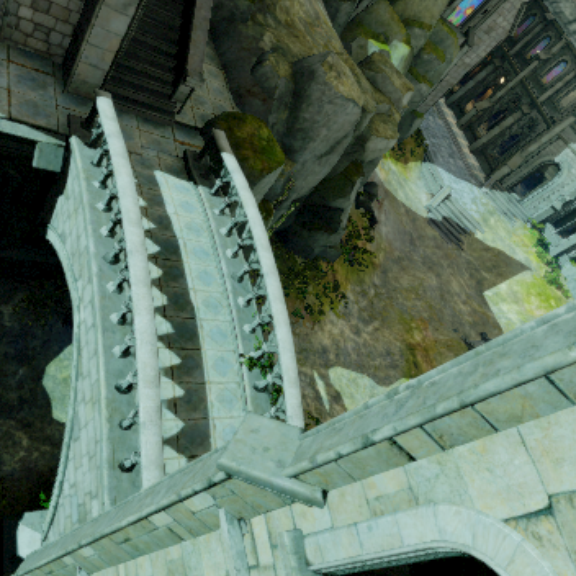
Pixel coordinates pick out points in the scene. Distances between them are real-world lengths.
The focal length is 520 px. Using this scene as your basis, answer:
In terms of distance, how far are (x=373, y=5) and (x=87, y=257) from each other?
85.0 ft

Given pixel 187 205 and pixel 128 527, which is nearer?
pixel 128 527

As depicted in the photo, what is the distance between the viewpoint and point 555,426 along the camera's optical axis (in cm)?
312

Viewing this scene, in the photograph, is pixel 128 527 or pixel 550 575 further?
pixel 128 527

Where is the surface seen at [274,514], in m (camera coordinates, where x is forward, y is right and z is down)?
(4.94, -0.15, 2.19)

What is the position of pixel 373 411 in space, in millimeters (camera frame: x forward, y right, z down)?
(4169, 669, 991)

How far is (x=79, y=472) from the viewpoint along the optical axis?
9927 millimetres

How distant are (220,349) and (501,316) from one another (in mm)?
26509

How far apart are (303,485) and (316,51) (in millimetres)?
19799

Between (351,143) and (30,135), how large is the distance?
41.0 ft

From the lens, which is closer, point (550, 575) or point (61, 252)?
point (550, 575)

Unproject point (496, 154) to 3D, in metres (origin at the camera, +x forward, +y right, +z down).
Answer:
(45.05, 17.04, -10.88)

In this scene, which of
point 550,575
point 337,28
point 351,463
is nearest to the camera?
point 550,575

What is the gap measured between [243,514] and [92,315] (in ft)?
20.8

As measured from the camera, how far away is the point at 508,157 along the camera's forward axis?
41.7m

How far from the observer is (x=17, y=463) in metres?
13.6

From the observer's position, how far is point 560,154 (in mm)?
39916

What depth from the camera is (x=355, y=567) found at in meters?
4.20

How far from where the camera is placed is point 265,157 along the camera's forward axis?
15.7 m

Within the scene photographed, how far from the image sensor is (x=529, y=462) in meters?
3.21

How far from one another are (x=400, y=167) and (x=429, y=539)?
34.2 metres

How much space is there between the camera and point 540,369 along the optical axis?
2.99m

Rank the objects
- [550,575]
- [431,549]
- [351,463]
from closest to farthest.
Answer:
[550,575], [431,549], [351,463]
